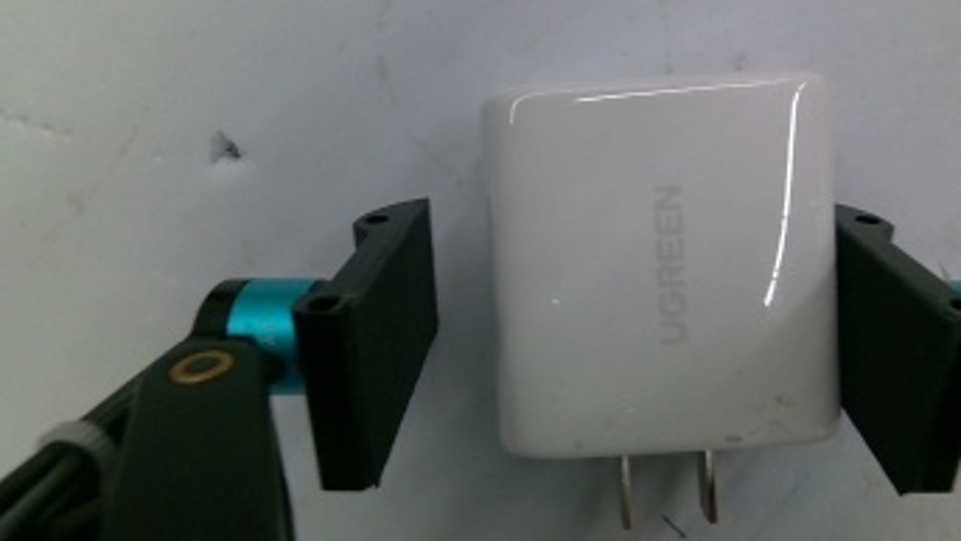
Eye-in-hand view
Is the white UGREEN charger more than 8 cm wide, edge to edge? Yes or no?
no
